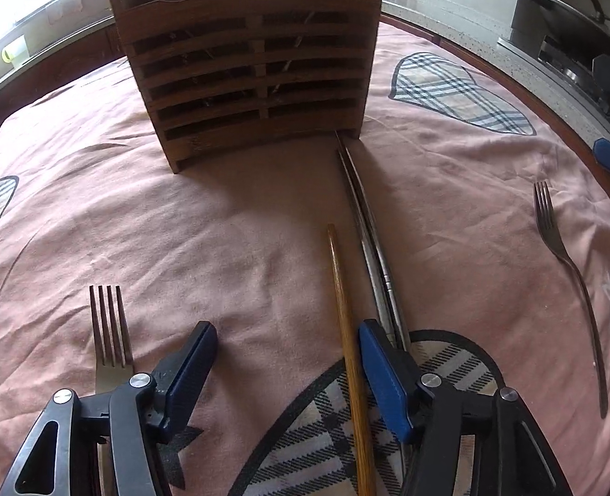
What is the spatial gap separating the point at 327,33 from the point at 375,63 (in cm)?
21.4

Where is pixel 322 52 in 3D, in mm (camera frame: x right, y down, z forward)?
(12, -114, 139)

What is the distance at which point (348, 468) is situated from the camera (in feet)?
0.291

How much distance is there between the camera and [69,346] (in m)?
0.103

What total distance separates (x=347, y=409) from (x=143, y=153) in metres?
0.214

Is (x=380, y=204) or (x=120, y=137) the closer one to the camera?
(x=380, y=204)

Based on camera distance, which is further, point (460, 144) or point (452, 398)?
point (460, 144)

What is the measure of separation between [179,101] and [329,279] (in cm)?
12.8

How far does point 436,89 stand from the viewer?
262mm

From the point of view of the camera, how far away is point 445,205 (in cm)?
16.5

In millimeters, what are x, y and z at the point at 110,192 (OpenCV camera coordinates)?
(-133, -39, 161)

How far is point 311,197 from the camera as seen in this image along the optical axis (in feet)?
0.532

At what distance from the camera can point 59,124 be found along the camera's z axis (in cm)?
22.7

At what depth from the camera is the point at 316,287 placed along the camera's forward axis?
0.131m

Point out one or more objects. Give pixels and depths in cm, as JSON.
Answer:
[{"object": "wooden chopstick", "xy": [351, 356], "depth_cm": 11.2}, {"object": "fork", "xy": [111, 327], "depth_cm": 11.2}, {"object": "brown slatted wooden utensil holder", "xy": [247, 73], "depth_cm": 13.7}]

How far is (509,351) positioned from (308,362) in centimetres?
10.8

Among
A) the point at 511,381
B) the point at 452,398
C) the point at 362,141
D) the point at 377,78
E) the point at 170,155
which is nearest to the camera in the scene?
the point at 452,398

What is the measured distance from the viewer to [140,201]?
157 millimetres
